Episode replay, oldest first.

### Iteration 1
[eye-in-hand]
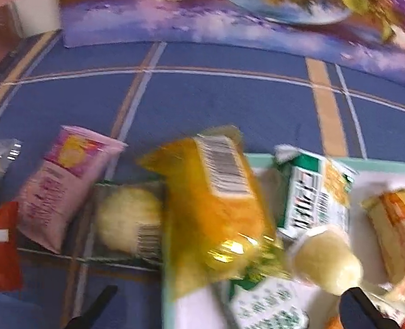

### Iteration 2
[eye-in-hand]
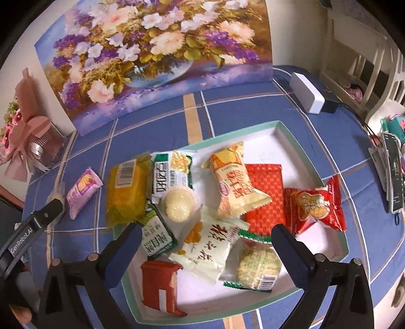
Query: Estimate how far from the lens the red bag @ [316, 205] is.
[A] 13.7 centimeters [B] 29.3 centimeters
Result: A
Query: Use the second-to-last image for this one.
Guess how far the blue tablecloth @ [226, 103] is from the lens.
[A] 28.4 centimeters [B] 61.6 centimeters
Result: A
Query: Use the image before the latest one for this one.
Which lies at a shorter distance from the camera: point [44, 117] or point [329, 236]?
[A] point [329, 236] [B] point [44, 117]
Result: A
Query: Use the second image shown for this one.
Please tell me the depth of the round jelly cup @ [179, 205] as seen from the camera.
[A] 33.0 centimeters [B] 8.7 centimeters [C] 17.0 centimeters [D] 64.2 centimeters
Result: C
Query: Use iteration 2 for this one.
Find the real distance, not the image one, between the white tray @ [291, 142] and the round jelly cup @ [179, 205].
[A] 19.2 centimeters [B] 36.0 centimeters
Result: A
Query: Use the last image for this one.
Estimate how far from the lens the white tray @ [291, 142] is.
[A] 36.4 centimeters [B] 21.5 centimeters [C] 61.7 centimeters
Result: B
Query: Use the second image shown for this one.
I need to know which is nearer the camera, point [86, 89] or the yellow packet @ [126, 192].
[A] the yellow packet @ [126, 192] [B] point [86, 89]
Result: A
